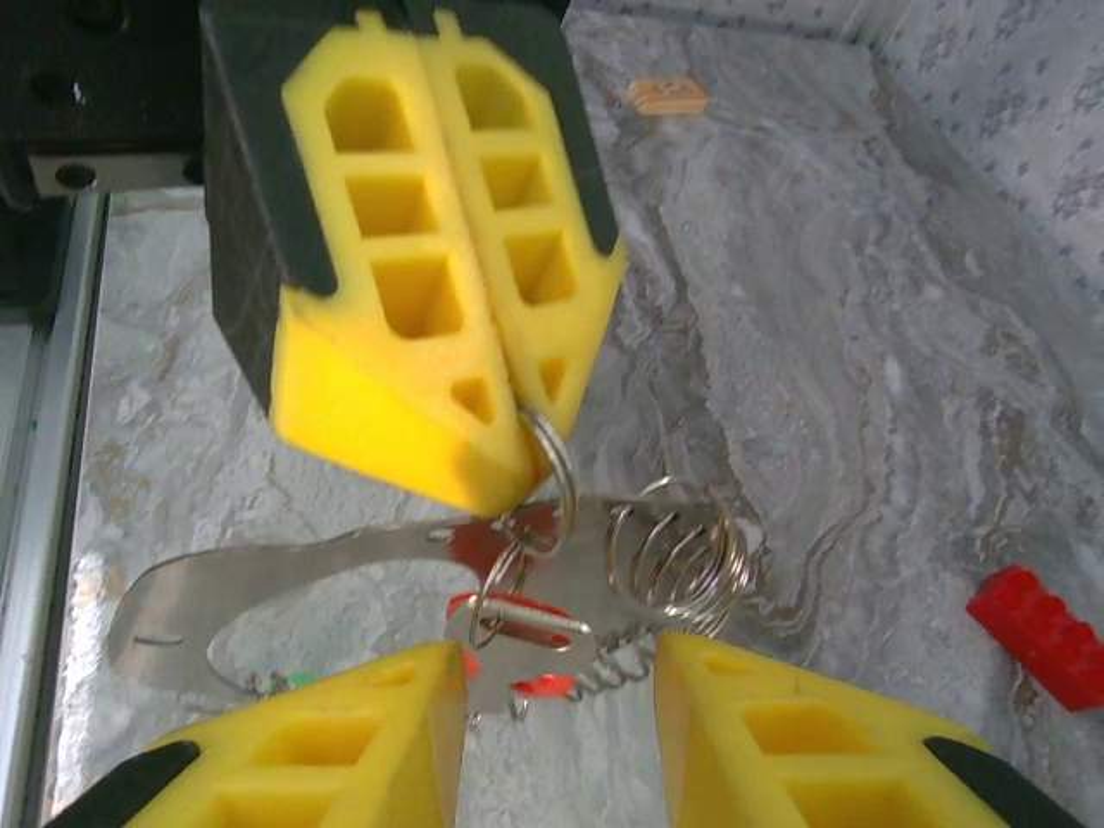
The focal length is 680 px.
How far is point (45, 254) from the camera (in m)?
0.323
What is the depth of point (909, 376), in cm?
43.8
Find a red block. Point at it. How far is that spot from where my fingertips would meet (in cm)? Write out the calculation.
Where the fingertips would meet: at (561, 669), depth ≈ 9.3 cm
Red block: at (1028, 620), depth ≈ 32.6 cm
Forward = object depth − fingertip depth = 32.6 − 9.3 = 23.3 cm
Right of the fingertips ≈ 23.1 cm
Down from the fingertips ≈ 6.5 cm
Distance = √(forward² + right² + down²) = √(23.3² + 23.1² + 6.5²) = 33.4 cm
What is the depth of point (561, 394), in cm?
9.3
